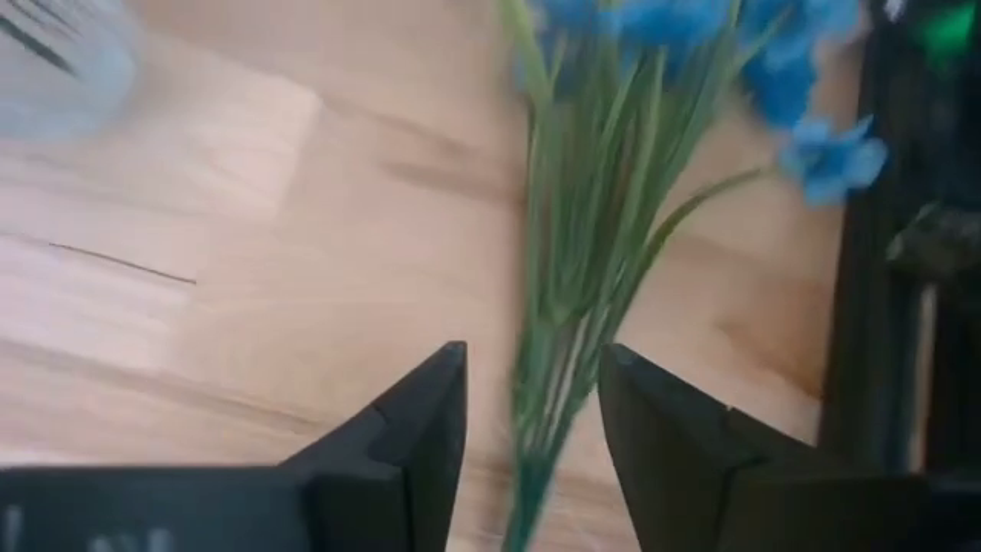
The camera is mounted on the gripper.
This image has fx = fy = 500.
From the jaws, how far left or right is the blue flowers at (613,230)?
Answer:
right by 3.0cm
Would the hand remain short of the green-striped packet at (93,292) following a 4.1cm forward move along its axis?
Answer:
I can't tell, because I don't see any green-striped packet.
